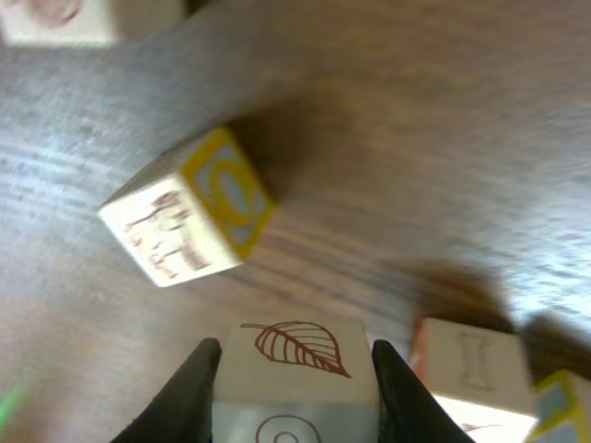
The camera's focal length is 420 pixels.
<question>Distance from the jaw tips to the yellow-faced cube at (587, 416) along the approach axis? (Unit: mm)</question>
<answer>15 mm</answer>
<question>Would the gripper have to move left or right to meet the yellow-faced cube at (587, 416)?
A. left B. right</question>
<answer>B</answer>
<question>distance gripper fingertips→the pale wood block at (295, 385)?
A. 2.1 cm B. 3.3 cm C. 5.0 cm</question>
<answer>A</answer>
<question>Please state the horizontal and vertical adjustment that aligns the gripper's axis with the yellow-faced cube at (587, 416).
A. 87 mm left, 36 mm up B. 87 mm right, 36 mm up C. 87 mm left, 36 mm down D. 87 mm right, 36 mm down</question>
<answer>D</answer>
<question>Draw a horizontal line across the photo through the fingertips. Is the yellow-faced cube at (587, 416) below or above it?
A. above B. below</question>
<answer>B</answer>
